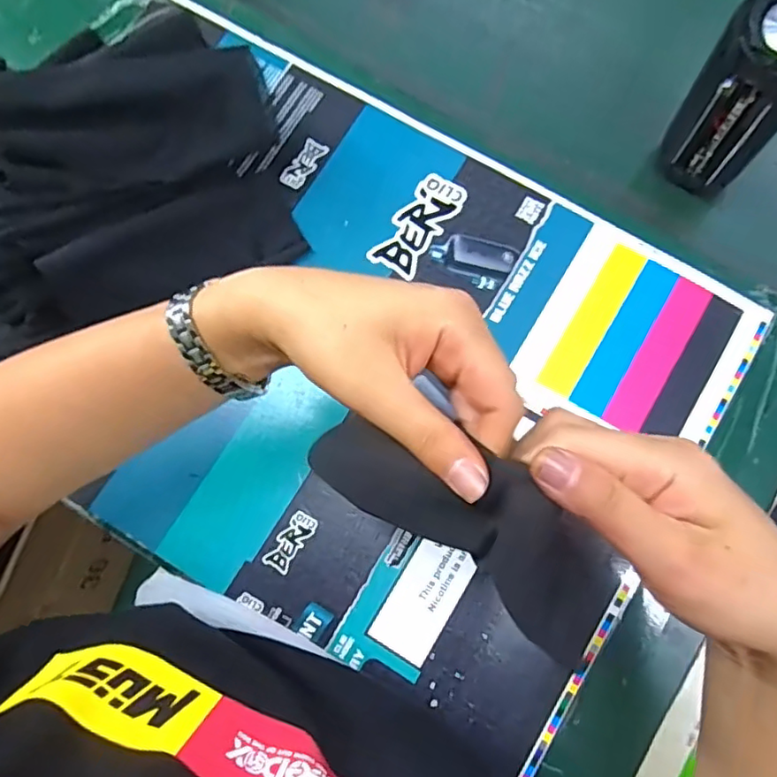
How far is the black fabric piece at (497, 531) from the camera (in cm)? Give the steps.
Endpoints: (346, 415), (603, 615)
Actual size ≈ 13.5 cm
Apparent size = sqrt((603 - 346)^2 + (615 - 415)^2) = 326 px
Focal length ≈ 580 px
Depth = focal length * actual size / apparent size = 580 * 13.5 / 326 = 24.0 cm
